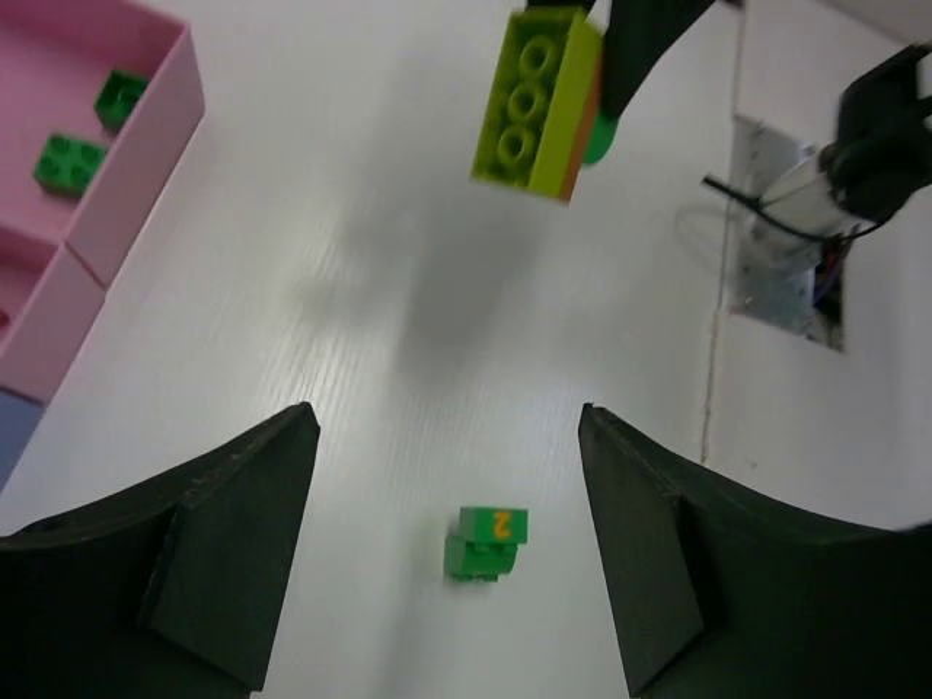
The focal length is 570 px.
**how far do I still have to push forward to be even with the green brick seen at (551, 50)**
About 13.3 cm.

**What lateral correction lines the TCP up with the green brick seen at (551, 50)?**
Right by 3.7 cm.

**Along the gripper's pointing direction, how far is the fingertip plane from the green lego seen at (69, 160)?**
About 22.2 cm.

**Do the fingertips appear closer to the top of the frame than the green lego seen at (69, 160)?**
No.

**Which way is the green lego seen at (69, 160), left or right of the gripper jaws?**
Left.

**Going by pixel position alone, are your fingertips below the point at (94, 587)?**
No.

